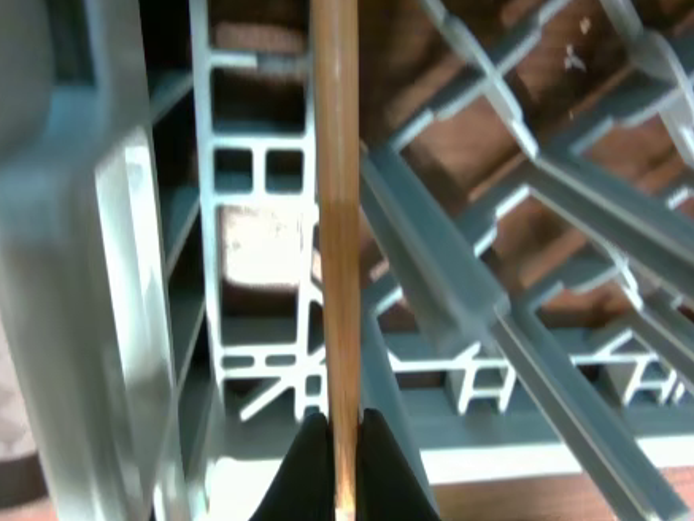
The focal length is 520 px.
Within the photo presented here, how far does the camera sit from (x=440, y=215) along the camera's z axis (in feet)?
0.329

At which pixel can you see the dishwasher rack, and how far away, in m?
[466, 286], 0.079 m

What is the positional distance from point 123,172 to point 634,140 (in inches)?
6.25

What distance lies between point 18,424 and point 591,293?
8.53 inches

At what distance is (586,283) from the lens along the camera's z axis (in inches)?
6.42

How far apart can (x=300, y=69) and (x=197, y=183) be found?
0.140ft

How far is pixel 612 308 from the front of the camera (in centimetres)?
19.8

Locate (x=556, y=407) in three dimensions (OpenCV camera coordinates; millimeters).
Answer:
(57, 40, 141)

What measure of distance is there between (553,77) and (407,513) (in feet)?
0.453

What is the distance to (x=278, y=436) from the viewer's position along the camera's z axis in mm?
180

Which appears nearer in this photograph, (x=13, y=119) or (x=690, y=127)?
(x=13, y=119)

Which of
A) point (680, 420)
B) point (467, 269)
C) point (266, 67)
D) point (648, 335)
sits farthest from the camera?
point (680, 420)

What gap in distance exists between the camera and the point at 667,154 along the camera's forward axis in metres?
0.172

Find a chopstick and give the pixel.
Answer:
(334, 223)

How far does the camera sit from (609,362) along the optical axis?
0.204 meters

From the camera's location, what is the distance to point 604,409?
13.5cm

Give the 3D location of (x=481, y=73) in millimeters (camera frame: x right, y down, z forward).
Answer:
(33, -46, 129)

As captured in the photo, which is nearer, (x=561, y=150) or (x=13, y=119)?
(x=13, y=119)

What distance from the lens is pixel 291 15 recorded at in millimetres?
137
